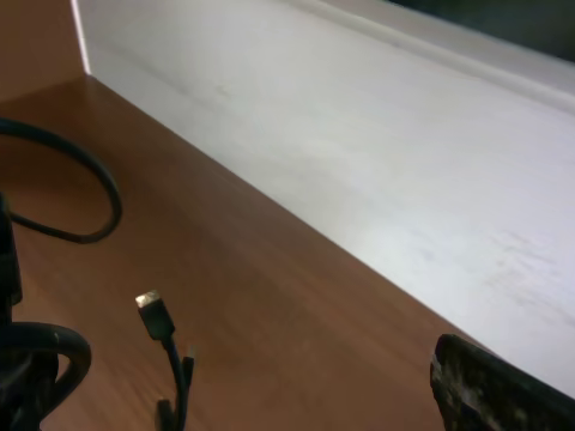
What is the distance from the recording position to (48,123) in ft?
2.777

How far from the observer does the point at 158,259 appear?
0.647 m

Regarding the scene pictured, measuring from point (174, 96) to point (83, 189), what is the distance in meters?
0.281

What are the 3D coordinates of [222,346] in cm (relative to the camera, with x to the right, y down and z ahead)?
(-9.6, 19.1, 56.1)

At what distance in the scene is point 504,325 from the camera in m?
0.602

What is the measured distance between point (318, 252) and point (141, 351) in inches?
13.61

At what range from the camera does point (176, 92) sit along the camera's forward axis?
2.685 feet

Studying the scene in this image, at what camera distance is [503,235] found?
534 millimetres

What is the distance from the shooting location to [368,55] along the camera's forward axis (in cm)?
52.2

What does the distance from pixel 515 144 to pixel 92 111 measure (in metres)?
0.876

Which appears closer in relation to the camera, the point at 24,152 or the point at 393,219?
the point at 393,219

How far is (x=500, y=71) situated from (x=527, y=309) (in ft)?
1.065

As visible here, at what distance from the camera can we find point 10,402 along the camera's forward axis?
7.2 centimetres

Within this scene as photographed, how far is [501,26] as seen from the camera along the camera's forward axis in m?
0.462

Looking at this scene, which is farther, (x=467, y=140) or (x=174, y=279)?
(x=174, y=279)

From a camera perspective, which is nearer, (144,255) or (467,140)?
(467,140)

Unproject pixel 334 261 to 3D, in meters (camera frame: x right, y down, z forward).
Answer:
(0.083, 0.083, 0.713)
